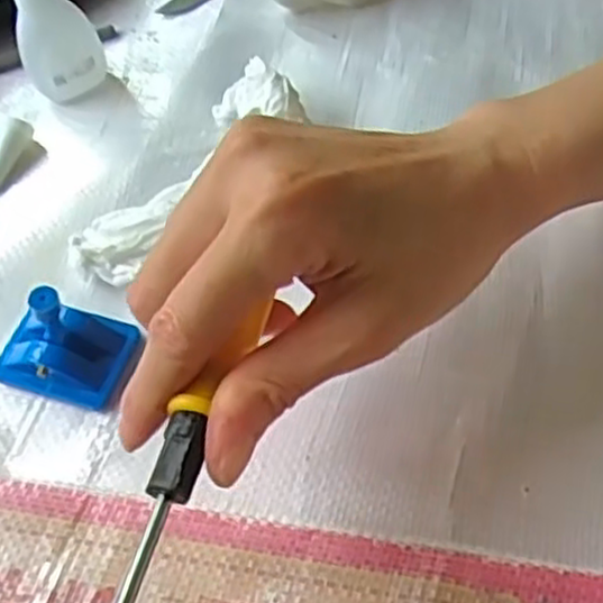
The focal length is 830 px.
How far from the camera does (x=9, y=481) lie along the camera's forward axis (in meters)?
0.302

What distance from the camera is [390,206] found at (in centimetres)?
22.7

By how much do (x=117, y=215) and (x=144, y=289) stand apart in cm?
11.1

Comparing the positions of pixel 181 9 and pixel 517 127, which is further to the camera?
pixel 181 9

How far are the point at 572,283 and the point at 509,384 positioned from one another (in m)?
0.049

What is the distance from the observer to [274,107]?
345mm

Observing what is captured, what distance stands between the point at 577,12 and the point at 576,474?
0.240 meters

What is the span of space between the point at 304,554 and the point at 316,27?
0.254 metres

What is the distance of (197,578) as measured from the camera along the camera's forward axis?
0.278 m

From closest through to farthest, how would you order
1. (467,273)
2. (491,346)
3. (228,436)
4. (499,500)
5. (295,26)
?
(228,436) < (467,273) < (499,500) < (491,346) < (295,26)

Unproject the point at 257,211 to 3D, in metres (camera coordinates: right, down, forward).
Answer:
(-0.011, -0.023, 0.213)

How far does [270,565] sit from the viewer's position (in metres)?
0.277

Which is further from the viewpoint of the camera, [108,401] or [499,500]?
[108,401]

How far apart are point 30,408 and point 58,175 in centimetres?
11.0

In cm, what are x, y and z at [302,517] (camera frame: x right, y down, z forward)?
(0.1, 6.9, 28.3)

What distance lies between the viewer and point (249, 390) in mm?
227

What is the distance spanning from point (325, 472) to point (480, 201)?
0.108m

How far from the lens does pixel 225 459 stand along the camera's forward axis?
223 mm

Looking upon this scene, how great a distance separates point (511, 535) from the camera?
0.890ft

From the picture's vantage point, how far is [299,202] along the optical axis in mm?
213

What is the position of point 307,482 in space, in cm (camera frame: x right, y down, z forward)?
(0.3, 6.0, 29.1)

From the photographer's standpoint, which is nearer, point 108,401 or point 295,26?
point 108,401

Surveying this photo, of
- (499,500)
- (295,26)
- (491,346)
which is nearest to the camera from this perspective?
(499,500)
